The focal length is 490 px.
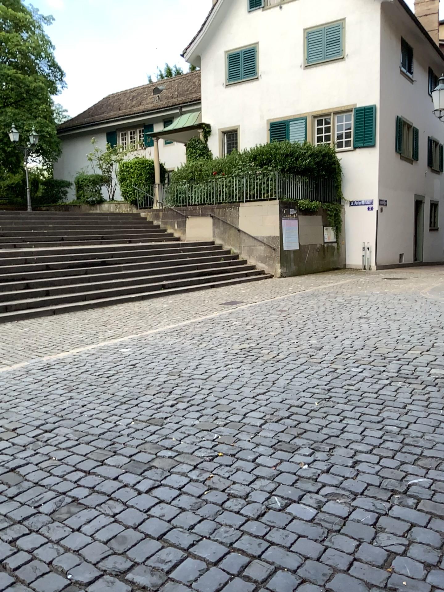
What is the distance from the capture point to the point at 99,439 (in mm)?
3496

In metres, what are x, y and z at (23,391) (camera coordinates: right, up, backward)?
(-1.93, -0.93, -4.73)

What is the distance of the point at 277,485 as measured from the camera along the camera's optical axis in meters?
2.74

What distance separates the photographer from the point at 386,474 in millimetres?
2805

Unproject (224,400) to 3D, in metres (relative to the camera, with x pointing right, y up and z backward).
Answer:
(0.01, -0.89, -4.15)

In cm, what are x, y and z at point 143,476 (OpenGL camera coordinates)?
(-47, -109, -293)

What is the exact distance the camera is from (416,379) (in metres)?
4.41

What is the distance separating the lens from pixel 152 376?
4.95 meters

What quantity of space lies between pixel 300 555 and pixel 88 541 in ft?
3.28

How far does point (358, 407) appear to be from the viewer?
12.6 feet

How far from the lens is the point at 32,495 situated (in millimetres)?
2805

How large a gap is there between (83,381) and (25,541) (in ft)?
8.61

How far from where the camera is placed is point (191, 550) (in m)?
2.23

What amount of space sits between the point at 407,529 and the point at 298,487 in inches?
23.7

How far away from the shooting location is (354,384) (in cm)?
439

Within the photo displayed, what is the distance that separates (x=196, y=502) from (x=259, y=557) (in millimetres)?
558
